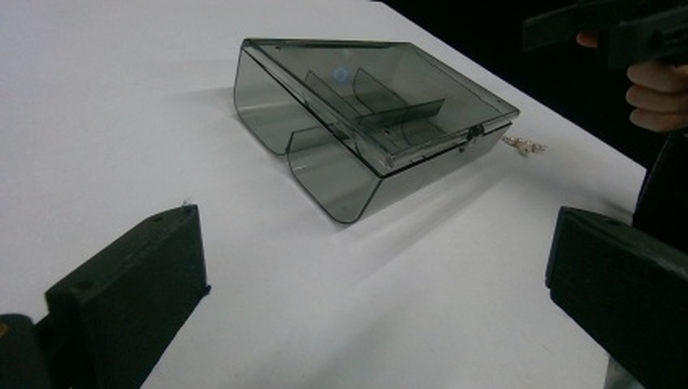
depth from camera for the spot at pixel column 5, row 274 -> 12.5 centimetres.
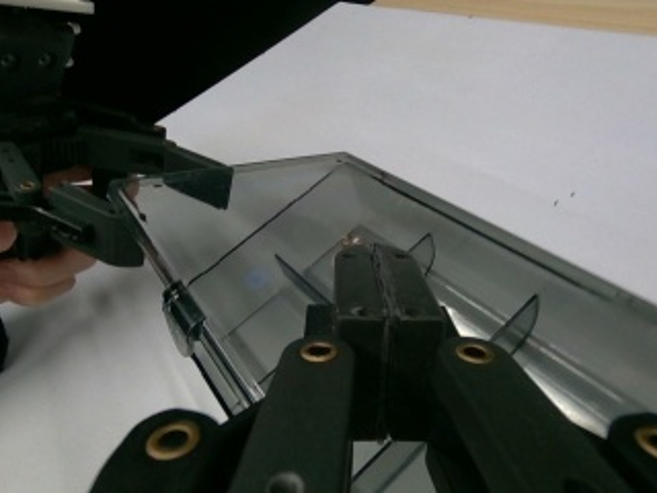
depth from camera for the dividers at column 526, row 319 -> 18.1 centimetres.
